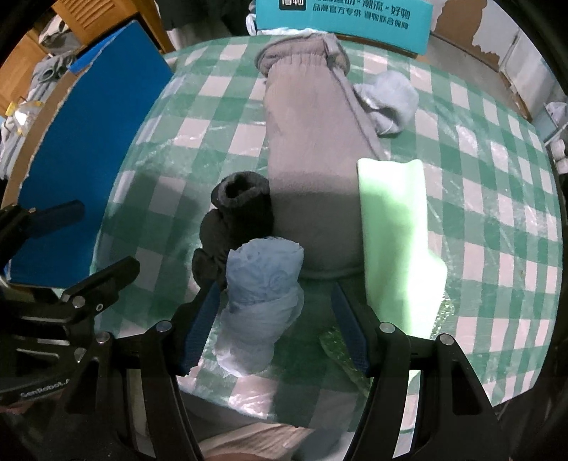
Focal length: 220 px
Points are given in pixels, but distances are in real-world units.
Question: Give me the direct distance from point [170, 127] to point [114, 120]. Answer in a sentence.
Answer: The direct distance between point [170, 127] and point [114, 120] works out to 0.071 meters.

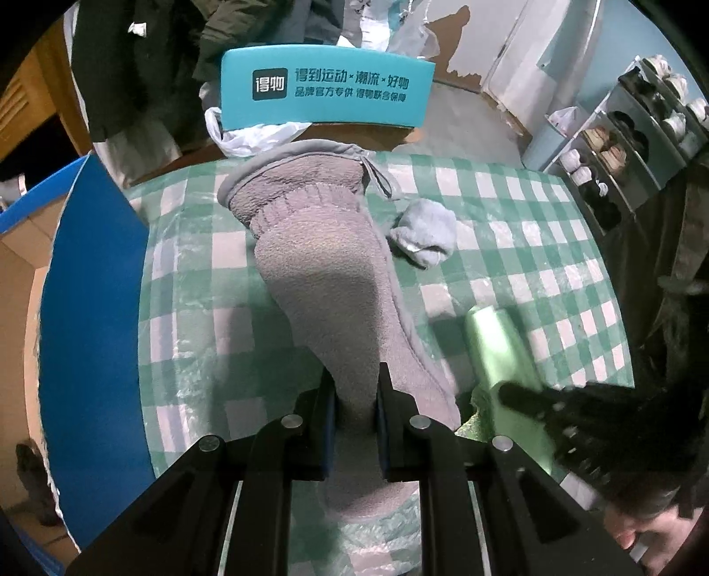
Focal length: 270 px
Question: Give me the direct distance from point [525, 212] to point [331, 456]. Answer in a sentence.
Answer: The direct distance between point [525, 212] and point [331, 456] works out to 0.371 meters.

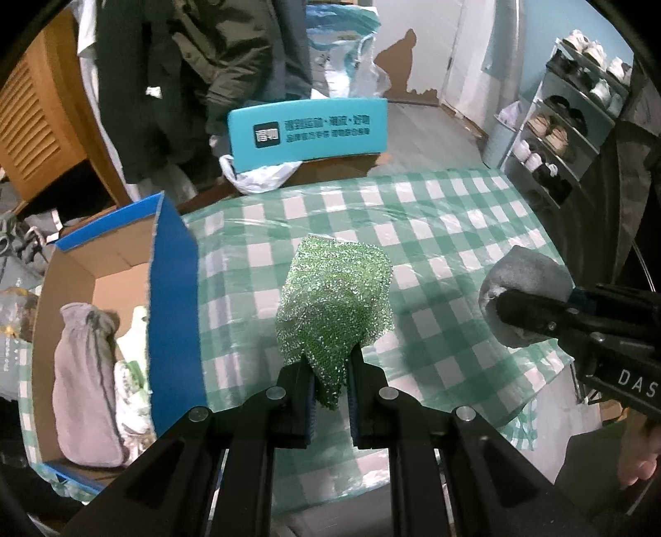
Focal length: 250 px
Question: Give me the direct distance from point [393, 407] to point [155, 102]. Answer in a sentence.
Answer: The direct distance between point [393, 407] and point [155, 102] works out to 0.630 meters.

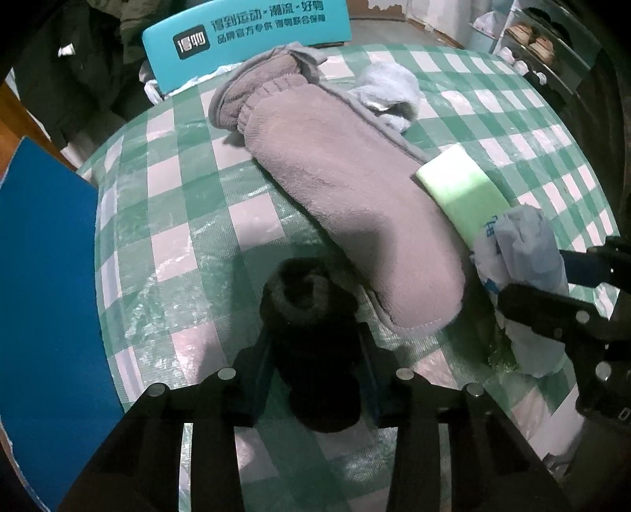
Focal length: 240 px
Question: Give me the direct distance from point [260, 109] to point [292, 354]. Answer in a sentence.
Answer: The direct distance between point [260, 109] and point [292, 354] works out to 0.129 meters.

